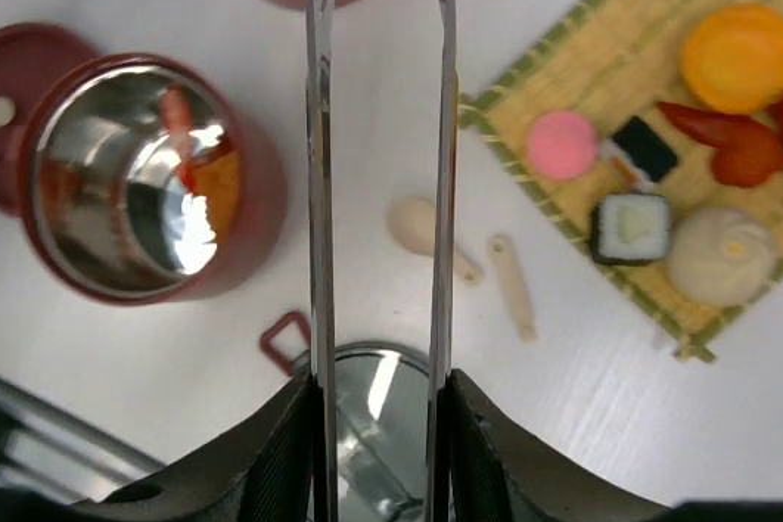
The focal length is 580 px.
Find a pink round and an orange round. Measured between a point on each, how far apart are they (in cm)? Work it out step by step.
Pink round: at (562, 136), depth: about 36.4 cm
Orange round: at (742, 55), depth: about 33.4 cm
Difference in the image plane: about 10.5 cm
Depth difference = 36.4 - 33.4 = 3.0 cm
Distance = sqrt(difference in the image plane^2 + depth difference^2) = sqrt(10.5^2 + 3.0^2) = 10.9 cm
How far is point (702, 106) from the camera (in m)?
0.361
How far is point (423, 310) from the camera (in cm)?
39.5
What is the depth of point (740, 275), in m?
0.322
